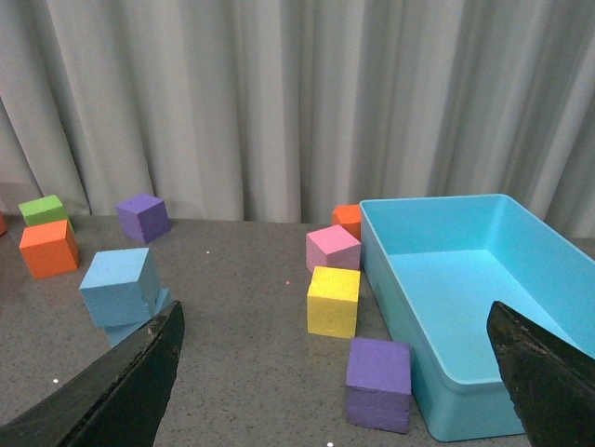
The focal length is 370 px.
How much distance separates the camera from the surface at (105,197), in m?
About 0.71 m

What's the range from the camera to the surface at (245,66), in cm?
About 62 cm

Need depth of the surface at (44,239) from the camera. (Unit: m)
About 0.55 m

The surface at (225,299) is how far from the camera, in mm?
About 524 mm

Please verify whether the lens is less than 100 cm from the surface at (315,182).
Yes

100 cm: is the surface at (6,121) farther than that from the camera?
No

